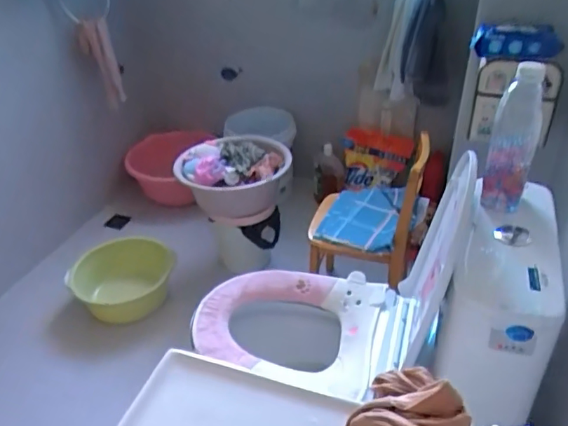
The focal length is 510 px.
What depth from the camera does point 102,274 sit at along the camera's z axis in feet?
6.217

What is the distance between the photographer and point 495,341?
0.747 m

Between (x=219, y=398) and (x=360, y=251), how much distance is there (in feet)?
3.529

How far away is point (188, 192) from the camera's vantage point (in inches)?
85.92

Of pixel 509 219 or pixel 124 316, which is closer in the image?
pixel 509 219

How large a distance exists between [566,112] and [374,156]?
936mm

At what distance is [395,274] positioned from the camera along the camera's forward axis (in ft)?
5.172

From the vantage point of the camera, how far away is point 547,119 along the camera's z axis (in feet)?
4.202

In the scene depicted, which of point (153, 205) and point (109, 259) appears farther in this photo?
point (153, 205)

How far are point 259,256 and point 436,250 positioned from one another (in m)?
0.904

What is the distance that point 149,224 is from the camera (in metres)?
2.314

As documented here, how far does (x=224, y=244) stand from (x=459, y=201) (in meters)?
1.100

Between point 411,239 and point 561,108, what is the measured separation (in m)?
0.811

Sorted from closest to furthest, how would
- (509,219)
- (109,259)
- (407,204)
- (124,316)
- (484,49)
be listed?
(509,219) → (484,49) → (407,204) → (124,316) → (109,259)

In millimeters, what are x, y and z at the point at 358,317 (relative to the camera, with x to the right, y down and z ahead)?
(178, 249, 1220)

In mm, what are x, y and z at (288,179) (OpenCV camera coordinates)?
(21, -156, 2335)

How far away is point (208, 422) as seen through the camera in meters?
0.481

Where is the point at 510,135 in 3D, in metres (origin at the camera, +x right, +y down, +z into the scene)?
(0.390, -0.133, 0.878)

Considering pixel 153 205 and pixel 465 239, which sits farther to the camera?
pixel 153 205

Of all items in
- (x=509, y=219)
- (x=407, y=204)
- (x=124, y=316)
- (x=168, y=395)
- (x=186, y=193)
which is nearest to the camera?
(x=168, y=395)

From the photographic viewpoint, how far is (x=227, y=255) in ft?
6.284

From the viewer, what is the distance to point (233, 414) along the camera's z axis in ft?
1.594

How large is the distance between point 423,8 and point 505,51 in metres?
0.384
